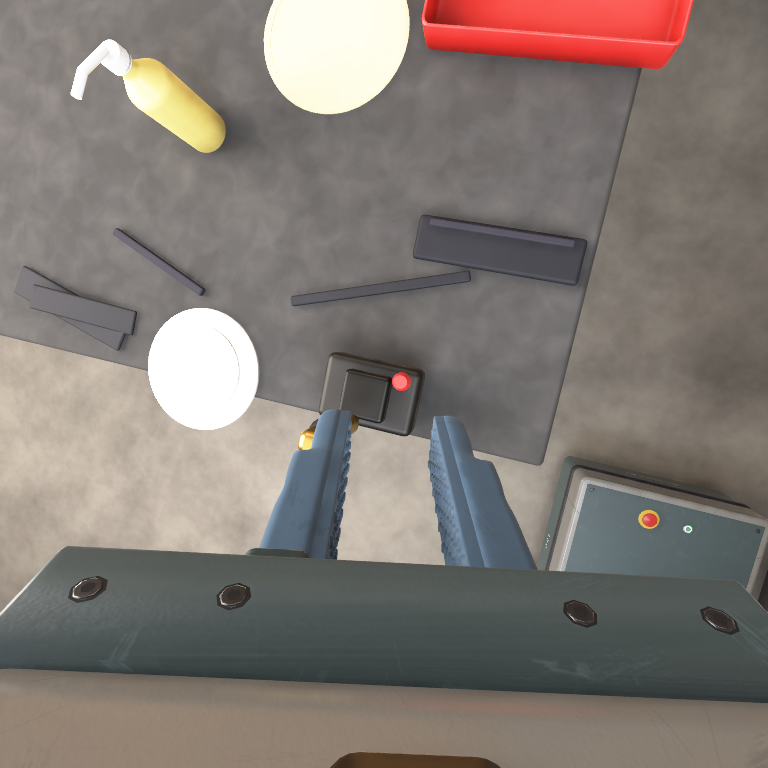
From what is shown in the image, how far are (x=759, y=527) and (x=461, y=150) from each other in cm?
112.9

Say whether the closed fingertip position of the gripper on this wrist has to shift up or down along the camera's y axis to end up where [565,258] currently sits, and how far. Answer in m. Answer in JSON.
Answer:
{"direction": "up", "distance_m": 0.180}

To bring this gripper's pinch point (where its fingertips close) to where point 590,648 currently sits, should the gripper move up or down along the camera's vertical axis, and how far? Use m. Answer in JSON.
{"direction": "down", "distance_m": 0.016}

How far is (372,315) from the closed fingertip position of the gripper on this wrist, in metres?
0.504

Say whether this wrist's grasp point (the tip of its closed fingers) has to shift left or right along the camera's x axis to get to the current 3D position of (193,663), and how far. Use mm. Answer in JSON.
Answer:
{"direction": "left", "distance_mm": 26}

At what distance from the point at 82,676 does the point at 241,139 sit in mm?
753

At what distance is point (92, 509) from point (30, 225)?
138.0cm

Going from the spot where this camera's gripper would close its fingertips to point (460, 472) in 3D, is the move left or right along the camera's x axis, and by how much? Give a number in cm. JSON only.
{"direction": "right", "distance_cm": 1.8}

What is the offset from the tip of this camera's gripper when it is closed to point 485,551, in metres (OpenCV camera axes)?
(0.019, 0.016, -0.067)

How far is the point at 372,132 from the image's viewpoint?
633 millimetres

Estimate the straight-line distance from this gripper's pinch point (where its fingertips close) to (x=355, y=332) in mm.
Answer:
508

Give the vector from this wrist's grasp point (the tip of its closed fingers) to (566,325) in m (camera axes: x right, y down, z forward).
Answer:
(0.238, -0.096, 0.439)

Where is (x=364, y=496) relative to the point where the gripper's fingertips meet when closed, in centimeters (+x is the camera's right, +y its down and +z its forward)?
(-6.9, 36.3, 138.8)

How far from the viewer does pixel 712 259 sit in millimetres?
1290

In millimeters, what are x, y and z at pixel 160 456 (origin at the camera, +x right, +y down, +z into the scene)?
(-831, 269, 1697)

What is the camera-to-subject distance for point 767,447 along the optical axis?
1.299 meters

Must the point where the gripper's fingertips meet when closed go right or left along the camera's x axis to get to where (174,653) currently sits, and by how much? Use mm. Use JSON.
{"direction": "left", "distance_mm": 29}

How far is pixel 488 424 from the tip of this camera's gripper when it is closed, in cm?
49.2

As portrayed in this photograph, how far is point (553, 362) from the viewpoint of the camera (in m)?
0.609

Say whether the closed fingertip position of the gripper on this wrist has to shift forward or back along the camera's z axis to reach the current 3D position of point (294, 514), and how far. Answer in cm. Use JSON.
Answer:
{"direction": "back", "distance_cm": 6.0}
